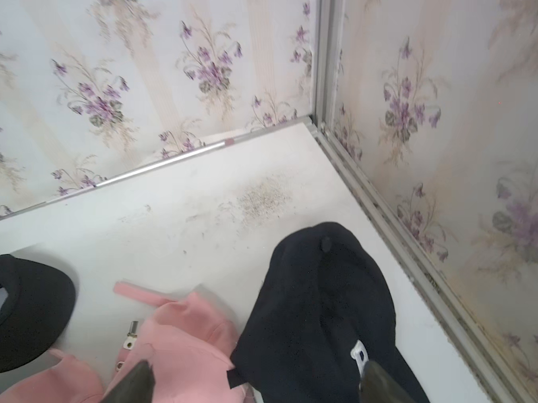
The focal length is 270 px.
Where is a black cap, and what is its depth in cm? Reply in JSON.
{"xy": [324, 306], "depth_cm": 27.2}
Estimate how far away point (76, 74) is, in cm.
45.9
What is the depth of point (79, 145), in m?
0.539
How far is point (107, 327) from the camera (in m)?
0.389
